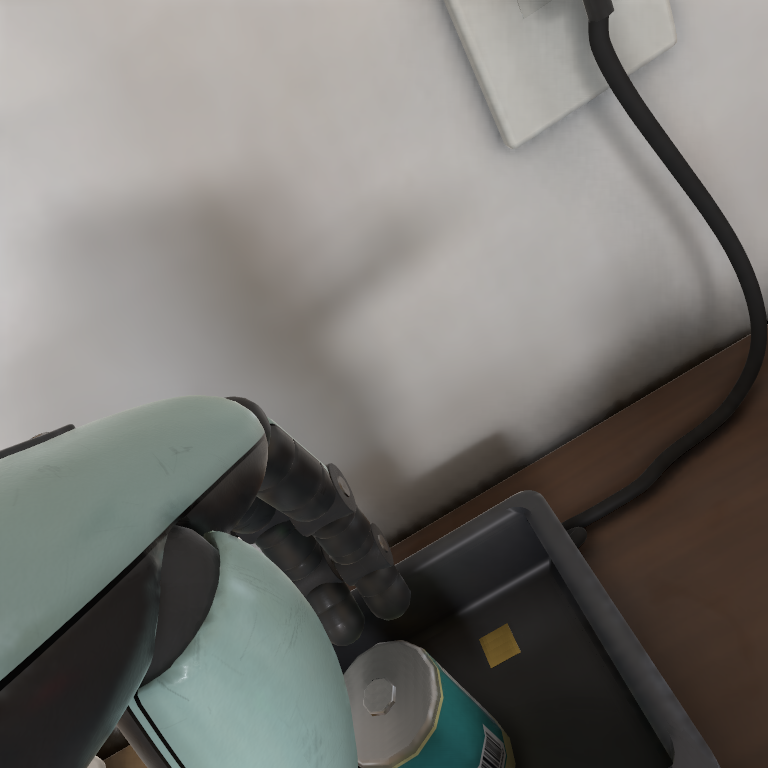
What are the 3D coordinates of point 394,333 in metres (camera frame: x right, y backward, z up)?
(0.005, -0.268, 0.022)

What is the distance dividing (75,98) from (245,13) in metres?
0.060

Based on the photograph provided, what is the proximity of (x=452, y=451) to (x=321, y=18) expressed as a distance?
19.5 cm

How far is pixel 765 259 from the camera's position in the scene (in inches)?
11.54

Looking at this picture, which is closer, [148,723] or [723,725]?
[148,723]

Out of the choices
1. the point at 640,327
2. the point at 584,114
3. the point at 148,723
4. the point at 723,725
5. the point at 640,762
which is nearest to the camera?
the point at 148,723

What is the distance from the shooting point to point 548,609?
0.225m

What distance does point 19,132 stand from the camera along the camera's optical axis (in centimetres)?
19.8

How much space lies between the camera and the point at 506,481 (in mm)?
315

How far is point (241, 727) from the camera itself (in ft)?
0.267

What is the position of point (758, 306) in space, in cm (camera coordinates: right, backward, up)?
(15.1, -25.2, 3.1)

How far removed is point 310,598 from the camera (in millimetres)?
194

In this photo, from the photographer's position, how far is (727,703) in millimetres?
204

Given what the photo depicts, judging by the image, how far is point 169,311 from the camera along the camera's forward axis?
0.240 meters

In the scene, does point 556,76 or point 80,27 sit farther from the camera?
point 556,76

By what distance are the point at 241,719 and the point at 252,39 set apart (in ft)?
0.641

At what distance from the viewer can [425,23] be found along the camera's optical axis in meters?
0.208

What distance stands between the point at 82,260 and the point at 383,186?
11.2 cm

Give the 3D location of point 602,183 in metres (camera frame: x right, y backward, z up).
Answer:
(0.089, -0.254, 0.082)

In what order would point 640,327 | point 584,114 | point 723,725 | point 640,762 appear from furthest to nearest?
point 640,327 > point 584,114 > point 723,725 > point 640,762

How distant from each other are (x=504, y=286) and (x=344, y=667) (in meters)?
0.168

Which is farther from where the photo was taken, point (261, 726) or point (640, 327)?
point (640, 327)

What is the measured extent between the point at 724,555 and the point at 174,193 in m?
0.243
